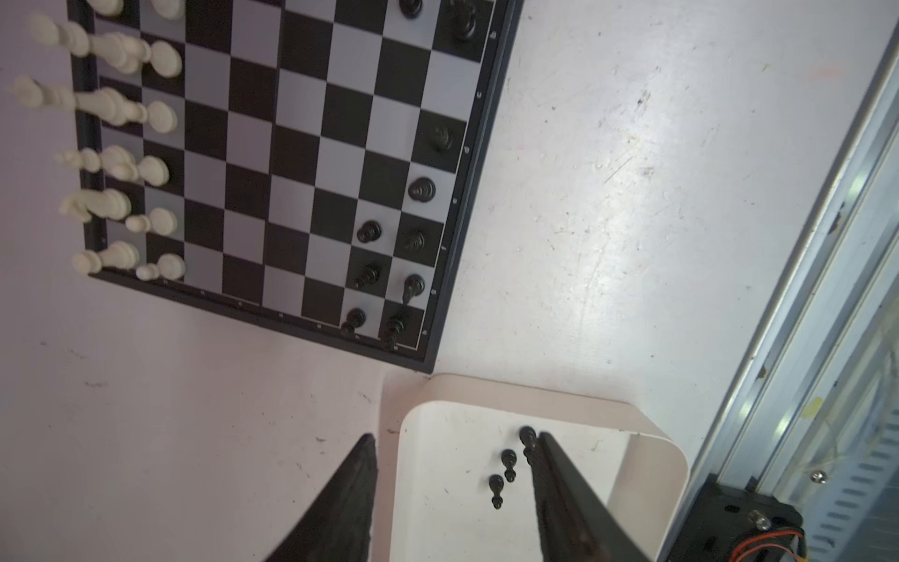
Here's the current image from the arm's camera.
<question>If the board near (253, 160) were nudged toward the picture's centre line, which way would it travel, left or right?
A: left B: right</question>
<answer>B</answer>
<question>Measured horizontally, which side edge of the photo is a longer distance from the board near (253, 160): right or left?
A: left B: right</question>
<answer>B</answer>
